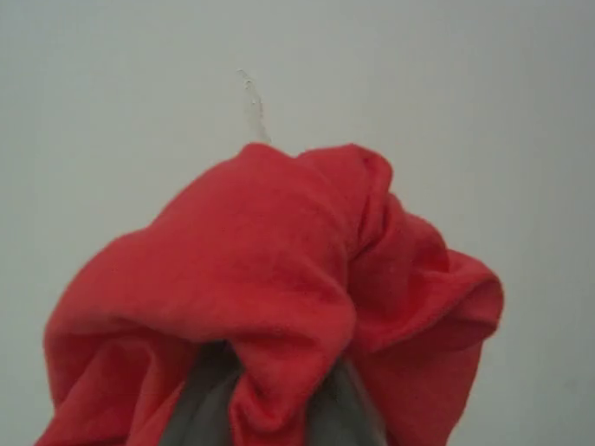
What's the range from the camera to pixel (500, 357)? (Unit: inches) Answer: 20.3 in
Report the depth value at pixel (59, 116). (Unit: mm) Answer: 401 mm
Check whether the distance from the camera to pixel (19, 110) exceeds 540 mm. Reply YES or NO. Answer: NO
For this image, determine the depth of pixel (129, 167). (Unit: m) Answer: 0.413 m
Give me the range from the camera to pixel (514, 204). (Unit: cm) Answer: 53.8 cm
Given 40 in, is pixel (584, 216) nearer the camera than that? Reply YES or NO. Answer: YES
